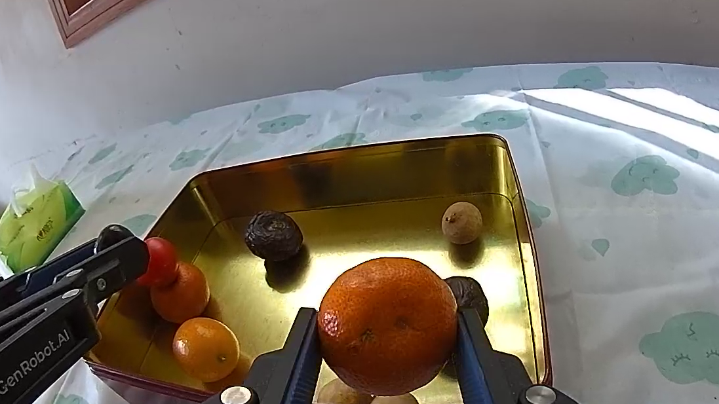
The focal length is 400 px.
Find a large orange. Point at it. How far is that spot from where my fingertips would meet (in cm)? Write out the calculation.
Where the fingertips would meet: pixel (390, 328), depth ≈ 12.9 cm
Large orange: pixel (387, 313), depth ≈ 10.3 cm
Ahead = object depth - fingertip depth = 10.3 - 12.9 = -2.6 cm
Right of the fingertips ≈ -0.1 cm
Down from the fingertips ≈ -1.1 cm
Straight-line distance = sqrt(ahead^2 + right^2 + down^2) = sqrt((-2.6)^2 + (-0.1)^2 + (-1.1)^2) = 2.8 cm
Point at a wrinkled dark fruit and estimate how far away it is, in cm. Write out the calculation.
Position in the image: (271, 236)
Edges: (248, 225), (300, 248)
Span in pixels = sqrt((300 - 248)^2 + (248 - 225)^2) = 57 px
Actual span ≈ 3.8 cm
Depth = focal length * actual span / span in pixels = 400 * 3.8 / 57 = 26.7 cm
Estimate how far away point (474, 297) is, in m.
0.18
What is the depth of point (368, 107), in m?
0.43
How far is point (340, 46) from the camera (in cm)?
59.3
